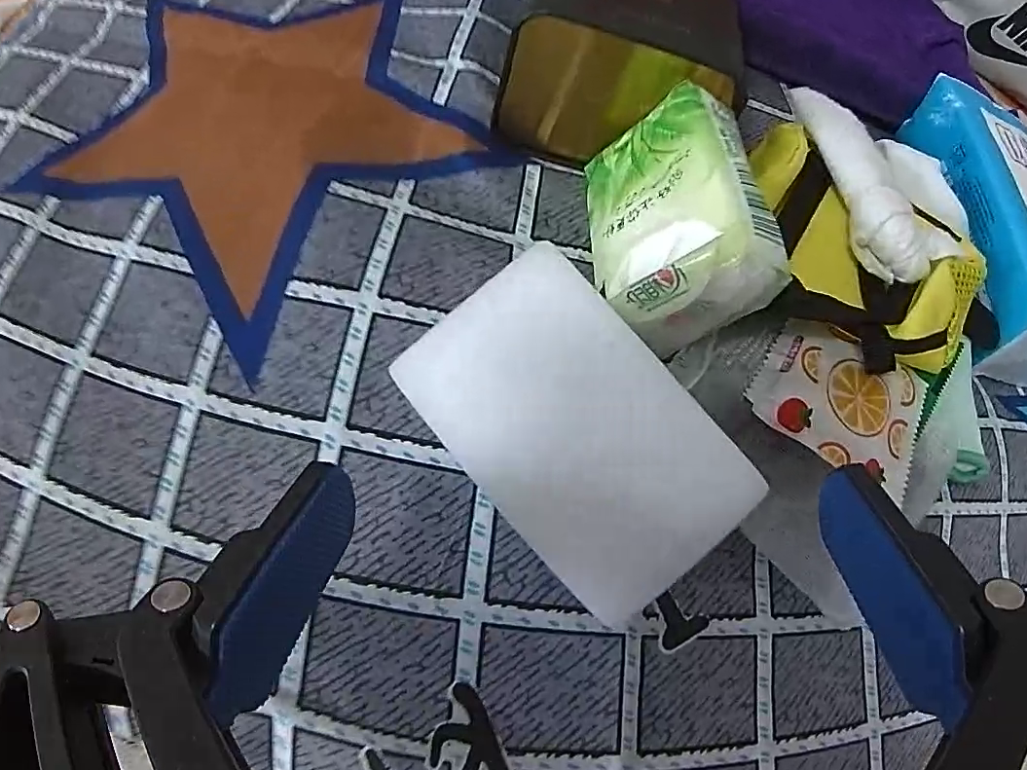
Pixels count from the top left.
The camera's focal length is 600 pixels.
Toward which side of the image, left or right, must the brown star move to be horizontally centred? Right.
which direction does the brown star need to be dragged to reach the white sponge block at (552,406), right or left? Right.
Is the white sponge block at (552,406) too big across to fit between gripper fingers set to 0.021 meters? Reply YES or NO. YES.
